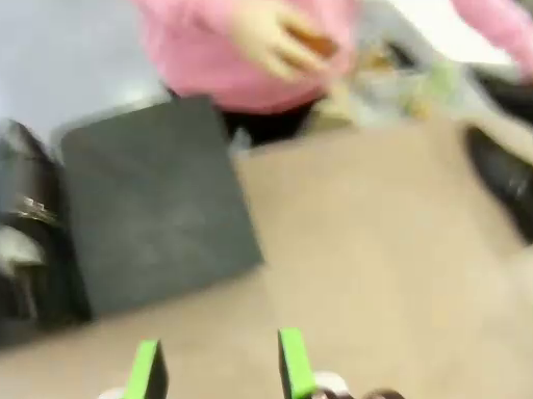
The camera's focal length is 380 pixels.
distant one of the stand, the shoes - the stand
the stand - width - 8.3 in
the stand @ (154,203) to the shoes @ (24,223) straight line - 6.2 in
